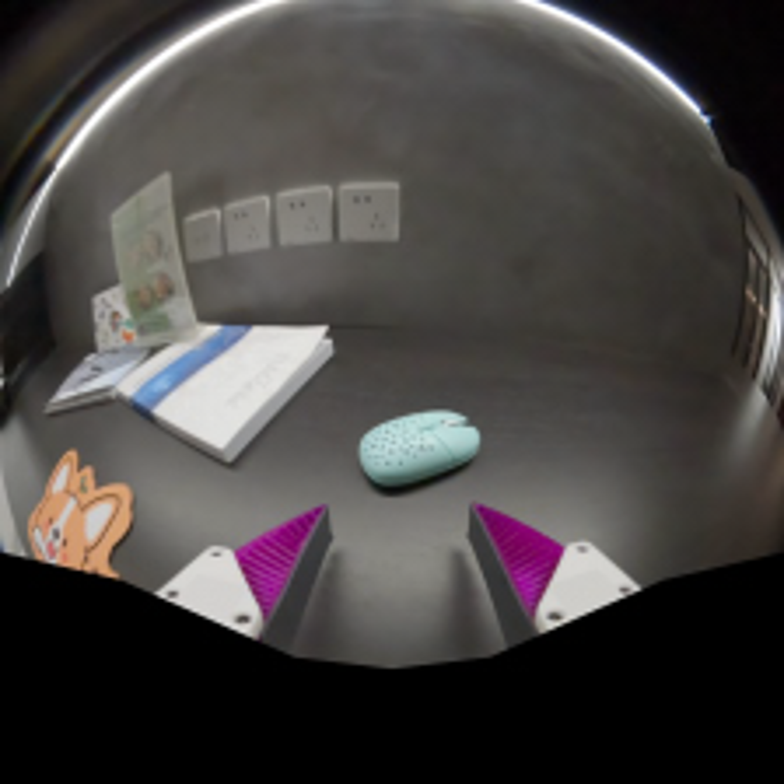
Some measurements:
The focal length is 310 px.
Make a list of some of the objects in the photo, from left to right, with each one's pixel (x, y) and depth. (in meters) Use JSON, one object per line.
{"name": "white wall socket", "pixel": [201, 236], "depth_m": 0.413}
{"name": "white booklet", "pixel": [222, 386], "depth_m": 0.318}
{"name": "white wall socket", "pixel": [246, 225], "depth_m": 0.405}
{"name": "white wall socket", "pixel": [306, 215], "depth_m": 0.395}
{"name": "white wall socket", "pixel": [369, 211], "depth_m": 0.390}
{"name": "mint green computer mouse", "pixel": [421, 446], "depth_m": 0.238}

